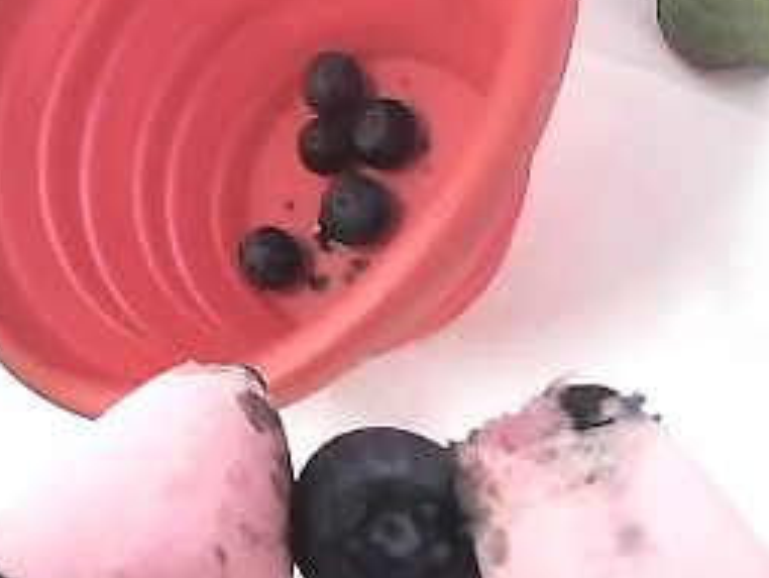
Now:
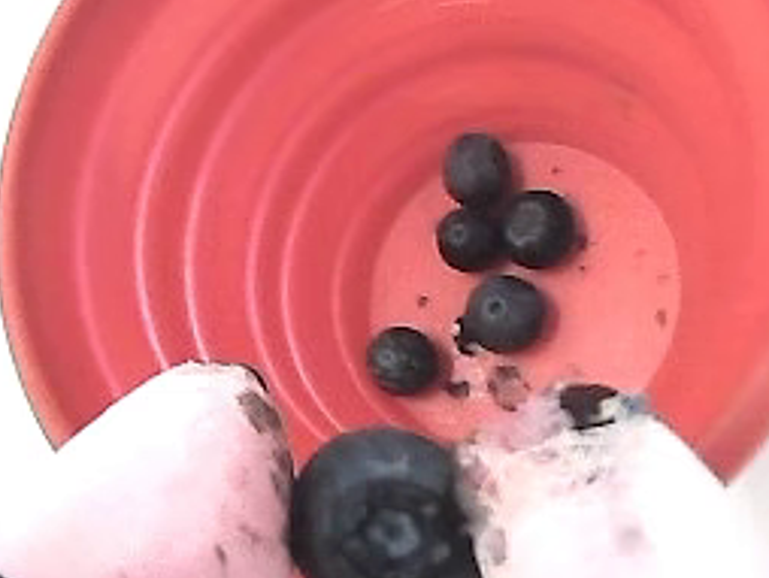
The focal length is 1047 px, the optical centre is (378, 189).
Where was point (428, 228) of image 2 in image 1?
[289, 137]
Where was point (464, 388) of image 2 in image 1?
[324, 282]
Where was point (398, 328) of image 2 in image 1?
[264, 227]
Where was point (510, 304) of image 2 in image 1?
[355, 198]
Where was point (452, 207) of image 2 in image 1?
[310, 117]
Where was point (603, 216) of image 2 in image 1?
[441, 120]
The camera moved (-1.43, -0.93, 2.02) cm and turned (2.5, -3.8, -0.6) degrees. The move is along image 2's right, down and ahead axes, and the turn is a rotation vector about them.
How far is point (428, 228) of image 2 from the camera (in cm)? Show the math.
In image 1: (289, 137)
Lens distortion: small
Corrected for the turn = (289, 137) rotated by (-2.5, 3.8, 0.6) degrees = (359, 182)
Disparity in x = 359 - 428 = -69 px
Pixels from centre = 359 - 378 = -19 px
Depth = (focal length · move right - pixels from centre · move ahead) / disparity = (1047 · (-1.43) - (-19) · 2.02) / (-69) = (-1497.21 - (-38.38)) / (-69) = -1458.83 / (-69) = 21.1 cm
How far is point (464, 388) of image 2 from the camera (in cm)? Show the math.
In image 1: (324, 282)
Lens distortion: small
Corrected for the turn = (324, 282) rotated by (-2.5, 3.8, 0.6) degrees = (392, 328)
Disparity in x = 392 - 464 = -72 px
Pixels from centre = 392 - 378 = 14 px
Depth = (focal length · move right - pixels from centre · move ahead) / disparity = (1047 · (-1.43) - 14 · 2.02) / (-72) = (-1497.21 - 28.28) / (-72) = -1525.49 / (-72) = 21.2 cm
